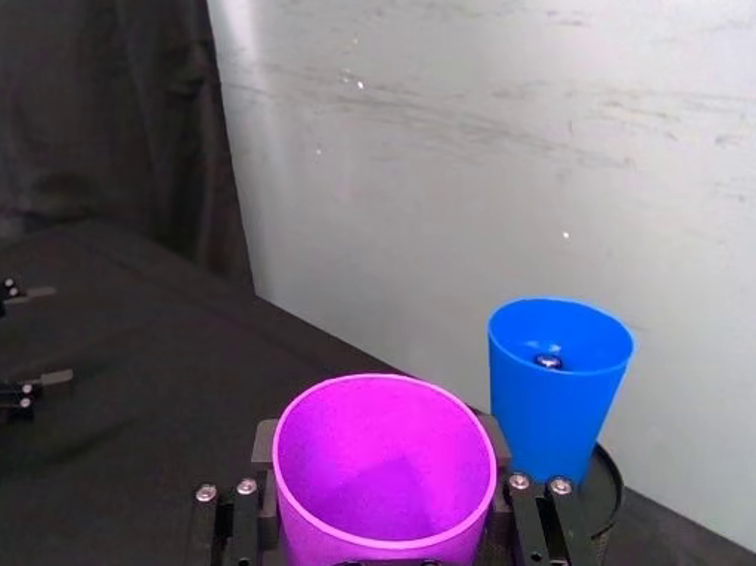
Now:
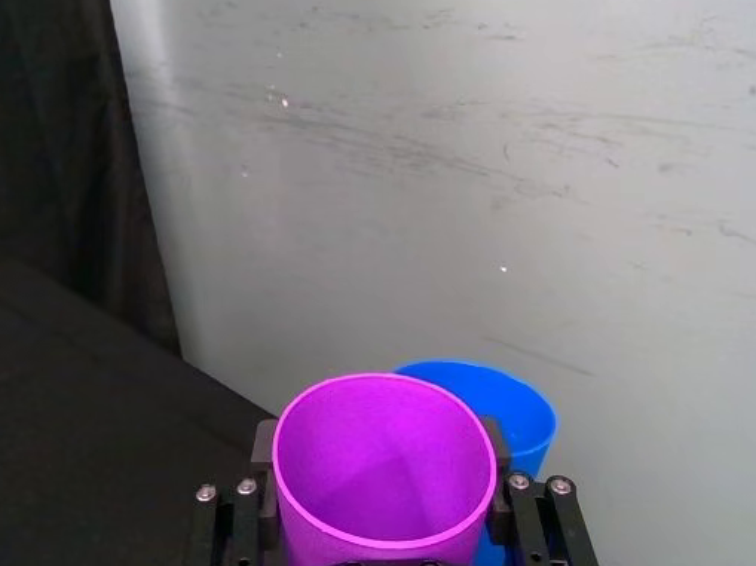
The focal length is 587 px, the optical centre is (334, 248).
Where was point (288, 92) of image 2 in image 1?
[364, 75]
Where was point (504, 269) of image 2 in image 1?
[566, 235]
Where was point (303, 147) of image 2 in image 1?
[377, 126]
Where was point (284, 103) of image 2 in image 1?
[359, 85]
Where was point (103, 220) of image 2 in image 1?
[191, 194]
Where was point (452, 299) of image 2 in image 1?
[516, 263]
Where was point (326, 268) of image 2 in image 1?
[396, 236]
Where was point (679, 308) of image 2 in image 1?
[731, 267]
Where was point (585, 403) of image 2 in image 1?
[641, 356]
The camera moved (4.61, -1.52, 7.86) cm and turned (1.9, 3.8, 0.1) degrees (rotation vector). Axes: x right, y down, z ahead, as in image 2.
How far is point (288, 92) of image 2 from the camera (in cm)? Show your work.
In image 1: (364, 75)
Lens distortion: small
Without the rotation = (364, 75) rotated by (-1.9, -3.8, -0.1) degrees = (325, 96)
Shift in x = 325 - 288 = 37 px
Pixels from centre = 325 - 334 = -9 px
Depth = (focal length · move right - pixels from centre · move ahead) / shift = (587 · 4.61 - (-9) · 7.86) / 37 = (2706.07 - (-70.74)) / 37 = 2776.81 / 37 = 75.0 cm
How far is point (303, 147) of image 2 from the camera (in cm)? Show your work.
In image 1: (377, 126)
Lens distortion: small
Without the rotation = (377, 126) rotated by (-1.9, -3.8, -0.1) degrees = (338, 146)
Shift in x = 338 - 303 = 35 px
Pixels from centre = 338 - 334 = 4 px
Depth = (focal length · move right - pixels from centre · move ahead) / shift = (587 · 4.61 - 4 · 7.86) / 35 = (2706.07 - 31.44) / 35 = 2674.63 / 35 = 76.4 cm
